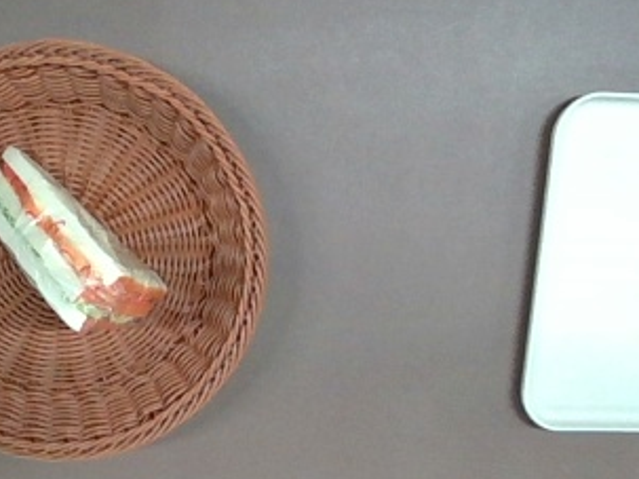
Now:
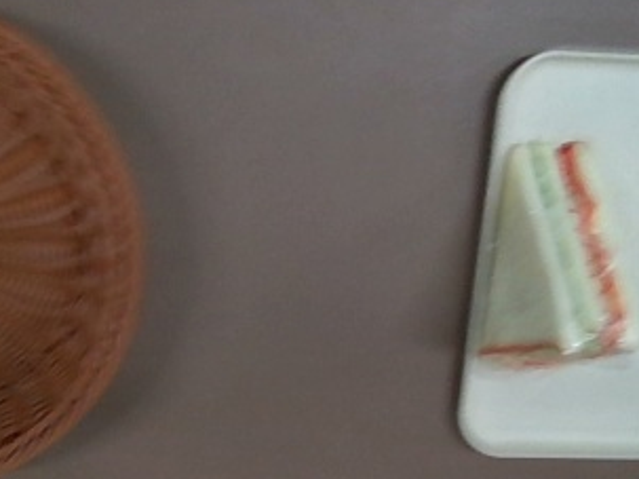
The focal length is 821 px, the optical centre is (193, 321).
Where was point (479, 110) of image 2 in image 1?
[537, 141]
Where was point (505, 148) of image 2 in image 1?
[557, 173]
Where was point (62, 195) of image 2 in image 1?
[197, 210]
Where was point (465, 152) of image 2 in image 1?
[525, 176]
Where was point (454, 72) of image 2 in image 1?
[516, 111]
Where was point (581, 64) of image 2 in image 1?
[618, 104]
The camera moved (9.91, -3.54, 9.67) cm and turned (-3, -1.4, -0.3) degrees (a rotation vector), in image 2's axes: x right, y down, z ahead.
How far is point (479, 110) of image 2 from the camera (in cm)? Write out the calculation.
In image 1: (537, 141)
Lens distortion: small
Without the rotation = (537, 141) rotated by (3, 1.4, 0.3) degrees = (567, 95)
Parallax in x = 567 − 479 = 88 px
Pixels from centre = 567 − 193 = 374 px
Depth = (focal length × move right − pixels from centre × move ahead) ÷ parallax = (821 × 9.91 − 374 × 9.67) ÷ 88 = (8136.11 − 3616.58) ÷ 88 = 4519.53 ÷ 88 = 51.4 cm
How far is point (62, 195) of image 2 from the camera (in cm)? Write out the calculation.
In image 1: (197, 210)
Lens distortion: small
Without the rotation = (197, 210) rotated by (3, 1.4, 0.3) degrees = (218, 166)
Parallax in x = 218 − 62 = 156 px
Pixels from centre = 218 − 193 = 25 px
Depth = (focal length × move right − pixels from centre × move ahead) ÷ parallax = (821 × 9.91 − 25 × 9.67) ÷ 156 = (8136.11 − 241.75) ÷ 156 = 7894.36 ÷ 156 = 50.6 cm
